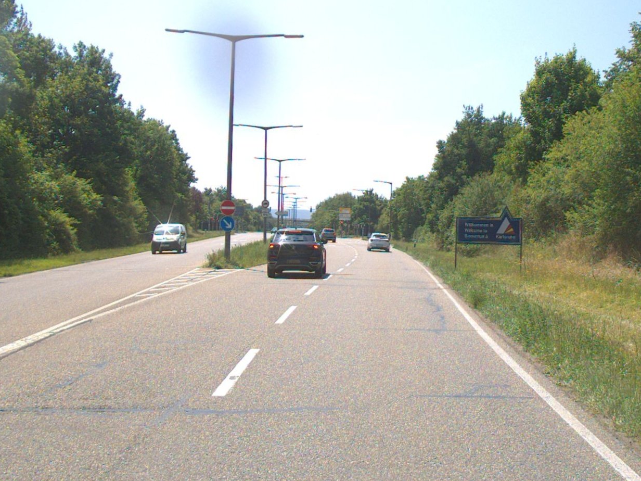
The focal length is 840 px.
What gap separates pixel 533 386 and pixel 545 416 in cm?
134

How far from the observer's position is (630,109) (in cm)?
3296

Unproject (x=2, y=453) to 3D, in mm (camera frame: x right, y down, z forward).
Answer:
(-2178, 1395, 5984)

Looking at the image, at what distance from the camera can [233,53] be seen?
34022 millimetres

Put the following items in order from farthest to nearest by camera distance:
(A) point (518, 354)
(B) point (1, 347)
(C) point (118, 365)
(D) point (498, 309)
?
(D) point (498, 309) → (B) point (1, 347) → (A) point (518, 354) → (C) point (118, 365)

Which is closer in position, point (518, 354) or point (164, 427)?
point (164, 427)

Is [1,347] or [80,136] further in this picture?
[80,136]

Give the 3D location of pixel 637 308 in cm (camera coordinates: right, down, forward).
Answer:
(694, 144, 1799)

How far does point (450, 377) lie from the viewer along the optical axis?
877cm

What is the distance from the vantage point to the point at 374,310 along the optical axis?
16245 mm

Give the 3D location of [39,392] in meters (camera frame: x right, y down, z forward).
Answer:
(-2.64, 1.37, 8.18)

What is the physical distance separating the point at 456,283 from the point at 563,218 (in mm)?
21829

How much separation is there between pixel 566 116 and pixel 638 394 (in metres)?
45.4

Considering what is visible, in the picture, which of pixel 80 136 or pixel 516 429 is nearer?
pixel 516 429

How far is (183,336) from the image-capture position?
12149 millimetres

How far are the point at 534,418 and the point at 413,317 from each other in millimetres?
7970

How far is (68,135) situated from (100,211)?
6.01m

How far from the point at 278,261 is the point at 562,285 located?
28.2 ft

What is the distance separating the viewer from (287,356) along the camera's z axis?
1029 cm

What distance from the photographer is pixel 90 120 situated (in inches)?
2479

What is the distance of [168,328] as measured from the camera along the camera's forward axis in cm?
1342

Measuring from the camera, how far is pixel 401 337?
1211 cm

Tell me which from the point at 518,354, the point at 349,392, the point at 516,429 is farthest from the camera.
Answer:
the point at 518,354
